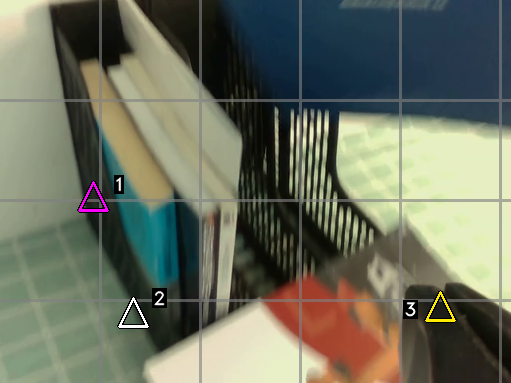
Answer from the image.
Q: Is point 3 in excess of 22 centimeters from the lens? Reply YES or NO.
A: NO
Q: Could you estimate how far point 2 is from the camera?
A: 48.6 centimeters
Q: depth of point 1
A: 47.3 centimeters
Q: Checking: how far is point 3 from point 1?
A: 42.1 centimeters
